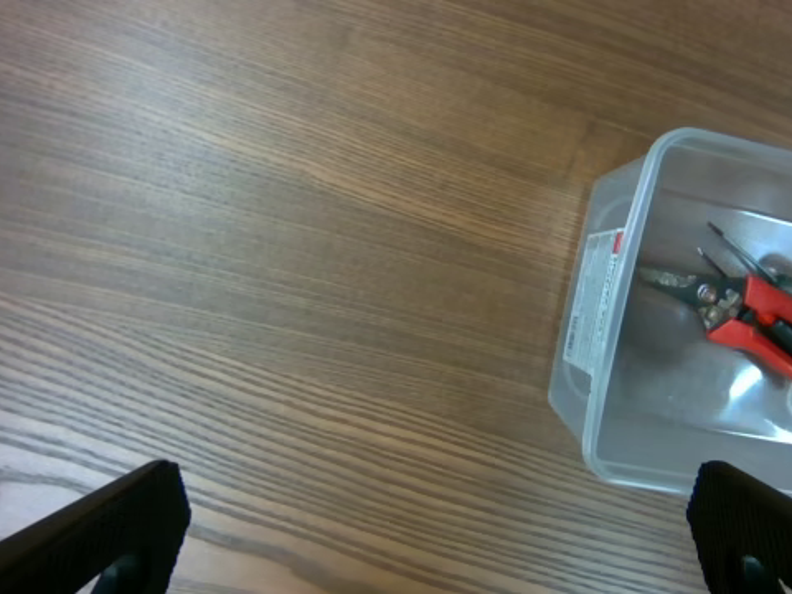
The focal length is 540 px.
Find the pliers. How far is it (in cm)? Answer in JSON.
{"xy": [756, 319], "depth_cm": 35.9}
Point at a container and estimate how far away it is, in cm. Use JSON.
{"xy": [667, 403], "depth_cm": 38.0}
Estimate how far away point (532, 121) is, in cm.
35.1
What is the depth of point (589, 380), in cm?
28.4
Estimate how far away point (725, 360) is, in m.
0.382
